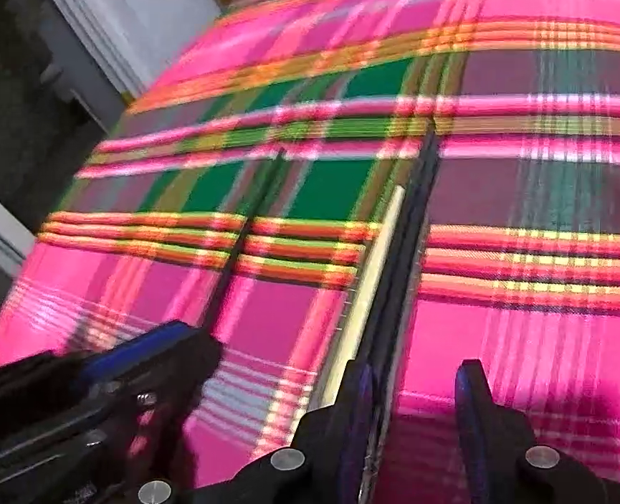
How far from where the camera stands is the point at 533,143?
15.6 centimetres

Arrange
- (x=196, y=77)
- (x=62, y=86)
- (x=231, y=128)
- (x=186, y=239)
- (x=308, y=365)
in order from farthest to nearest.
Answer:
(x=62, y=86)
(x=196, y=77)
(x=231, y=128)
(x=186, y=239)
(x=308, y=365)

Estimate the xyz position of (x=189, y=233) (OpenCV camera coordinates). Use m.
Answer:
(-0.063, -0.010, 0.226)

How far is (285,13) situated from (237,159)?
21.3 cm

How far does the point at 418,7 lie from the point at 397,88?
9.9cm

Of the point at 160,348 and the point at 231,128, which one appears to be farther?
the point at 231,128

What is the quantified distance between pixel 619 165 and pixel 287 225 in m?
0.139

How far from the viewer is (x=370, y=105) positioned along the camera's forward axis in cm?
21.5

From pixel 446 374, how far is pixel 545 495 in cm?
6.2

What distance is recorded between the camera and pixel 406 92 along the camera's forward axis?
20.9 cm

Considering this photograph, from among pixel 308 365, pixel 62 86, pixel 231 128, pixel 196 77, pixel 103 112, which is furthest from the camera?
pixel 62 86

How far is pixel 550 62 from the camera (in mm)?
177

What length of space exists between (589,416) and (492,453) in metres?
0.045

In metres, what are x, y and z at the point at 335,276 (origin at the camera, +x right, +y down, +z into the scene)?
(0.009, 0.009, 0.166)

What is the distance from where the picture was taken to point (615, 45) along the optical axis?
16.5 centimetres

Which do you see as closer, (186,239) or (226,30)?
(186,239)

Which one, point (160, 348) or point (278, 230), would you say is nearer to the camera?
point (160, 348)

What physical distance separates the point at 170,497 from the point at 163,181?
0.231 meters

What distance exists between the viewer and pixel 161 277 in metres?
0.217

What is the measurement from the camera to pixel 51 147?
255.3cm

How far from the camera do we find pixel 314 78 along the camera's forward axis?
26.1 cm

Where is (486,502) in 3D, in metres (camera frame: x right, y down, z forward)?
(0.029, 0.045, 0.065)

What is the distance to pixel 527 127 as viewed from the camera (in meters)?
0.163
